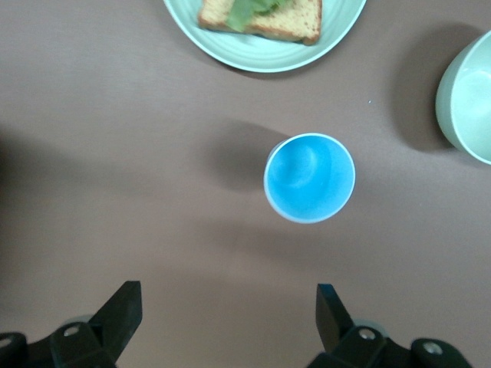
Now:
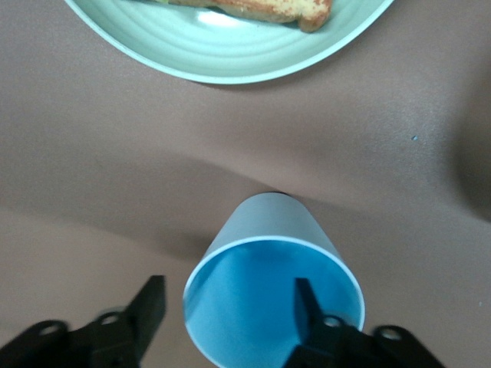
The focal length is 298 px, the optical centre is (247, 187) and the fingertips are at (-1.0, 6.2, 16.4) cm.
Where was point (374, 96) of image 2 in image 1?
[344, 79]
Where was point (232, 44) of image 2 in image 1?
[267, 53]
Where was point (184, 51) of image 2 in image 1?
[239, 57]
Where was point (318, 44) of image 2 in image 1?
[313, 51]
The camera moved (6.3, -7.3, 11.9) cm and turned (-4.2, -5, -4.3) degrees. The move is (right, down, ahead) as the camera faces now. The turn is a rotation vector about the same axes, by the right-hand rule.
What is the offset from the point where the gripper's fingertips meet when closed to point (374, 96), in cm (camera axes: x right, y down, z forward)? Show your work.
Match in image 1: (344, 79)
Lens distortion: small
Corrected for the turn = (344, 79) rotated by (4.2, 5, 4.3) degrees = (386, 58)
Disparity in y = 58 - 96 = -38 px
Pixels from centre = 58 - 187 = -129 px
Depth = (focal length * move down - pixels from centre * move ahead) / disparity = (298 * (-7.3) - (-129) * 11.9) / (-38) = (-2175.4 - (-1535.1)) / (-38) = -640.3 / (-38) = 16.8 cm
Right of the camera = (x - centre x) * depth / focal length = (374 - 247) * 16.8 / 298 = 7.2 cm
Down from the camera = (y - centre y) * depth / focal length = (96 - 187) * 16.8 / 298 = -5.1 cm
Offset = (right, down, depth) - fingertips = (7.2, -5.1, 16.8) - (-1.0, 6.2, 16.4) = (8.2, -11.3, 0.4) cm
If I closed now, would that point be between the fingertips? no
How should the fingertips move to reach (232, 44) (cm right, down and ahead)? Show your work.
Match in image 1: (267, 53)
Lens distortion: small
Corrected for the turn = (267, 53) rotated by (4.2, 5, 4.3) degrees = (306, 27)
Disparity in x = 306 - 232 = 74 px
Pixels from centre = 306 - 247 = 59 px
Depth = (focal length * move right - pixels from centre * move ahead) / disparity = (298 * 6.3 - 59 * 11.9) / 74 = (1877.4 - 702.1) / 74 = 1175.3 / 74 = 15.9 cm
Right of the camera = (x - centre x) * depth / focal length = (232 - 247) * 15.9 / 298 = -0.8 cm
Down from the camera = (y - centre y) * depth / focal length = (44 - 187) * 15.9 / 298 = -7.6 cm
Offset = (right, down, depth) - fingertips = (-0.8, -7.6, 15.9) - (-1.0, 6.2, 16.4) = (0.2, -13.8, -0.5) cm
If I closed now, would that point be between the fingertips? no
